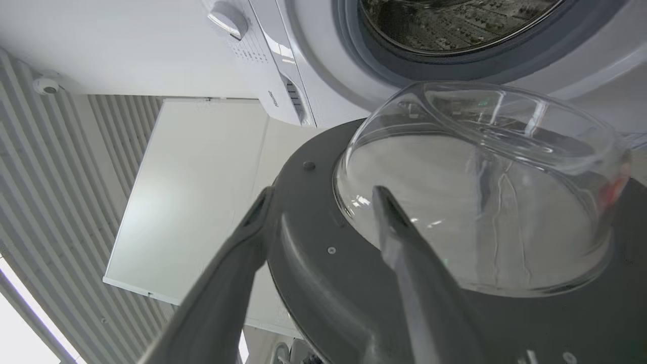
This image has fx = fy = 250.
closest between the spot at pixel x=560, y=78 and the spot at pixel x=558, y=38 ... The spot at pixel x=558, y=38.
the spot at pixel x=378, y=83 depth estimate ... 465 mm.
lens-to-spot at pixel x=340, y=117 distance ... 555 mm.
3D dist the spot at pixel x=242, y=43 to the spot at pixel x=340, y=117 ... 242 mm.
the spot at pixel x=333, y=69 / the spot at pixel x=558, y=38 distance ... 331 mm.
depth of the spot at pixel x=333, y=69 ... 449 mm.
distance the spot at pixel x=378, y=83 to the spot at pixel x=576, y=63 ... 295 mm.
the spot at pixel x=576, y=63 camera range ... 345 mm.
